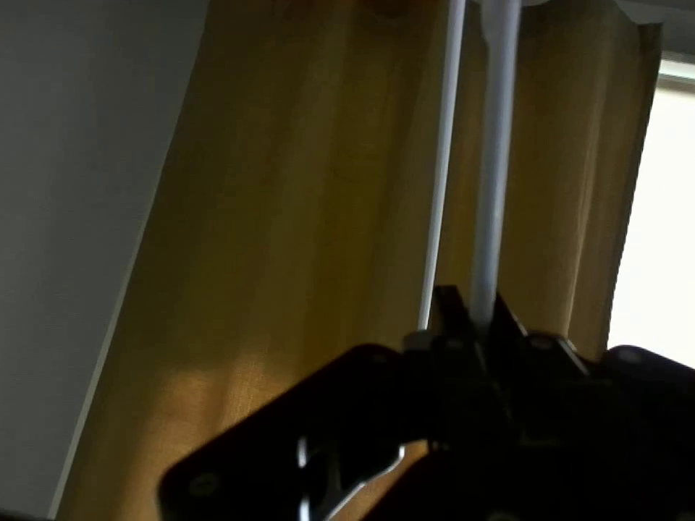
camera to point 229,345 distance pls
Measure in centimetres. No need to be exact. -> 100 centimetres.
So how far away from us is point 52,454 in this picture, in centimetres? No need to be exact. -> 106 centimetres.
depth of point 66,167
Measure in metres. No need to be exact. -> 1.19 metres.
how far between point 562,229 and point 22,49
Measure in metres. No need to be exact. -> 1.26 metres.
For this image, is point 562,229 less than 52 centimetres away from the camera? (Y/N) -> N.
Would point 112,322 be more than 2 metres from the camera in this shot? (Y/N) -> N.
